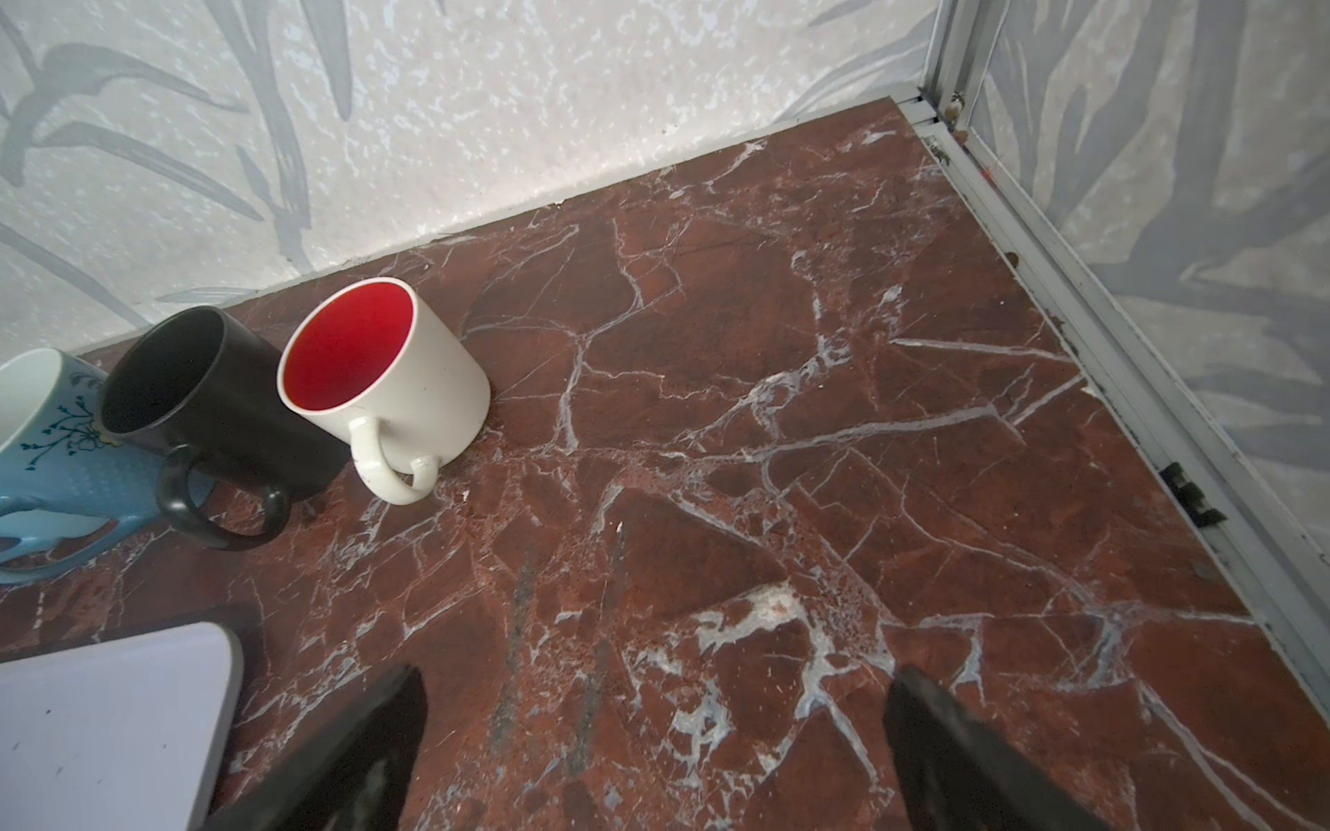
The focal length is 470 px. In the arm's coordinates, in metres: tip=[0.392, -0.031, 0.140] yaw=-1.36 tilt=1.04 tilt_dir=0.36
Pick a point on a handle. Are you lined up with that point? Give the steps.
Handle: at (381, 477)
Spot straight below the gripper: (716, 708)
Offset right in the image ≈ -0.155 m
Offset up in the image ≈ 0.094 m
Image right, in the arm's axes = (cos(yaw), sin(yaw)) = (cos(-1.36), sin(-1.36)) = (0.209, -0.978)
Image up, in the arm's axes = (-sin(yaw), cos(yaw)) = (0.978, 0.209)
Move = offset right × image right + offset up × image up = -0.155 × (0.209, -0.978) + 0.094 × (0.978, 0.209) = (0.060, 0.171) m
New position = tip + move = (0.392, -0.031) + (0.060, 0.171) = (0.452, 0.140) m
Length of the move = √(0.060² + 0.171²) = 0.181 m
Lined up (within 0.02 m)? 0.181 ≥ 0.02, so no
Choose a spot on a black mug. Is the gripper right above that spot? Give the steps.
Black mug: at (191, 402)
Spot straight below the gripper: (716, 708)
Offset right in the image ≈ -0.246 m
Offset up in the image ≈ 0.126 m
Image right, in the arm's axes = (cos(yaw), sin(yaw)) = (cos(-1.36), sin(-1.36)) = (0.209, -0.978)
Image up, in the arm's axes = (-sin(yaw), cos(yaw)) = (0.978, 0.209)
Move = offset right × image right + offset up × image up = -0.246 × (0.209, -0.978) + 0.126 × (0.978, 0.209) = (0.072, 0.267) m
New position = tip + move = (0.392, -0.031) + (0.072, 0.267) = (0.464, 0.236) m
Length of the move = √(0.072² + 0.267²) = 0.277 m
Lined up (within 0.02 m)? 0.277 ≥ 0.02, so no
